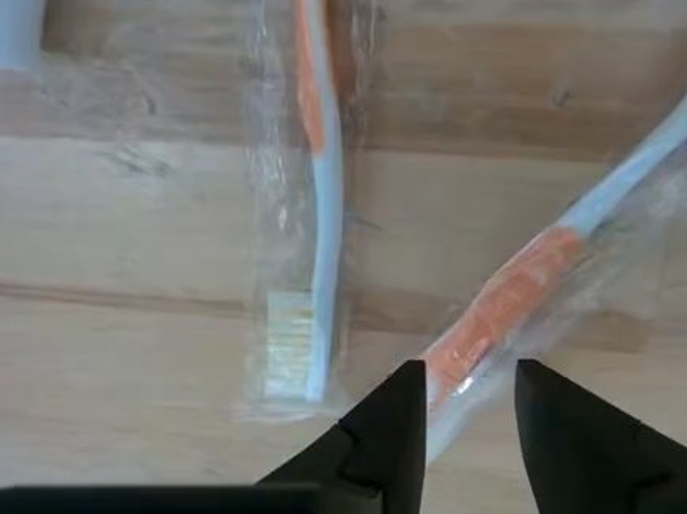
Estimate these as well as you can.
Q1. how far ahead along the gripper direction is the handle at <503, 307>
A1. Approximately 2.1 centimeters.

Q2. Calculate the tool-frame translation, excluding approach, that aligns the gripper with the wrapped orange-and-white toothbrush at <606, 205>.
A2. 3.1 centimeters right, 3.4 centimeters up.

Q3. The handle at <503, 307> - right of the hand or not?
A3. Yes.

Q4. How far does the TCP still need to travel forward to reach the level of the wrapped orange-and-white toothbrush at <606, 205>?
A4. Approximately 1.5 centimeters.

